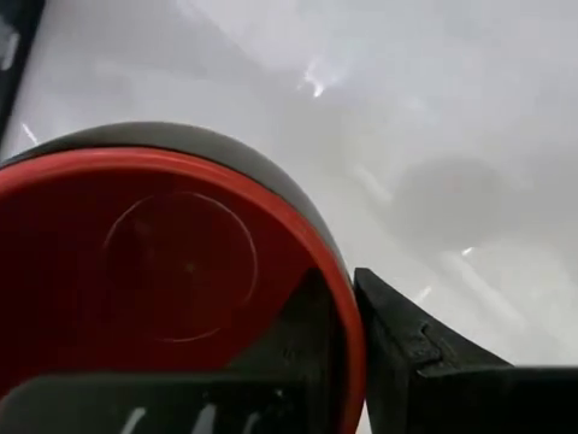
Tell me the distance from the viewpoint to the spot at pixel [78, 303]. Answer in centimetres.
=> 13.0 cm.
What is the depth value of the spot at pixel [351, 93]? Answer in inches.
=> 11.3 in.
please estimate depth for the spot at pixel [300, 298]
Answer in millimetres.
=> 82 mm.
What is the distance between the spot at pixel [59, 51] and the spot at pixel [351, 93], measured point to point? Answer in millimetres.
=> 411 mm.
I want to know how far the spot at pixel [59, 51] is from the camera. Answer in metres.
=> 0.501 m.
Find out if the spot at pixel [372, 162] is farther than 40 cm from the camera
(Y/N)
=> N.
